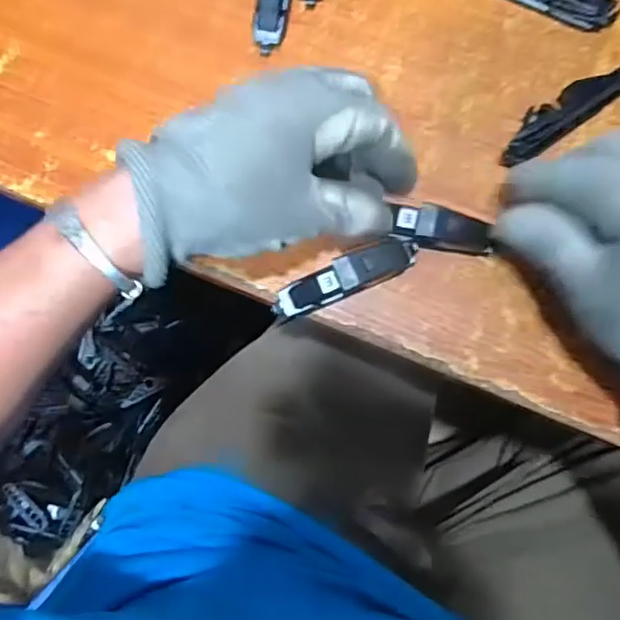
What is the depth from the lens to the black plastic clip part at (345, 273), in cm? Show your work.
Edges: (272, 311), (417, 247)
Physical size across the view ≈ 8.5 cm
Apparent size = √((417 - 272)² + (311 - 247)²) = 158 px
Focal length ≈ 590 px
Distance = focal length · physical size / apparent size = 590 · 8.5 / 158 = 31.7 cm
